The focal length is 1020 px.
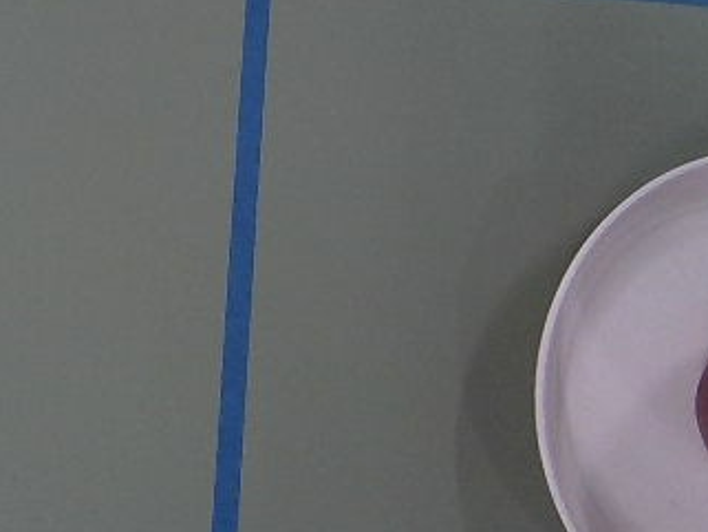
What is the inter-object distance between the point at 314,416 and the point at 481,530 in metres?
0.081

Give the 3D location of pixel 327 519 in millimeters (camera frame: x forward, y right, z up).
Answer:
(417, -11, -100)

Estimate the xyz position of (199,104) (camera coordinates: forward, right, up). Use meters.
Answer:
(0.409, -0.063, 0.065)

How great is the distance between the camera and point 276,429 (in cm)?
41.4

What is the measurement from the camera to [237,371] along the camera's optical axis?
41.1 centimetres

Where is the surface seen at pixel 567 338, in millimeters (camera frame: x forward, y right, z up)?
(428, 85, -29)

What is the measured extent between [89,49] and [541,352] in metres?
0.214

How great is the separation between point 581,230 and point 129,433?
0.665 feet

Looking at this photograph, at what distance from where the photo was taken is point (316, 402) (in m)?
0.417

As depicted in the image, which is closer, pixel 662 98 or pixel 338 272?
pixel 338 272

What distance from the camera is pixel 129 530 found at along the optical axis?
40.2 cm

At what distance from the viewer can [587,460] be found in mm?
431

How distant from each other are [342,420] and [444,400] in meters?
0.042

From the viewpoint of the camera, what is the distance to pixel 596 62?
44.2 cm

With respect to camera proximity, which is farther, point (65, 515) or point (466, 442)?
point (466, 442)

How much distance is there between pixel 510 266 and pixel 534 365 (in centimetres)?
4.1

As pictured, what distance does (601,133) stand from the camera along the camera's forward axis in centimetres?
44.2

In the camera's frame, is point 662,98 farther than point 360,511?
Yes

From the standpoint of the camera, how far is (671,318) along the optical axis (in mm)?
441

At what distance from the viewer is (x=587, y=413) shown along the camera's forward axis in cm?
43.2

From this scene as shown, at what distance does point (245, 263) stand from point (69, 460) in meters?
0.103
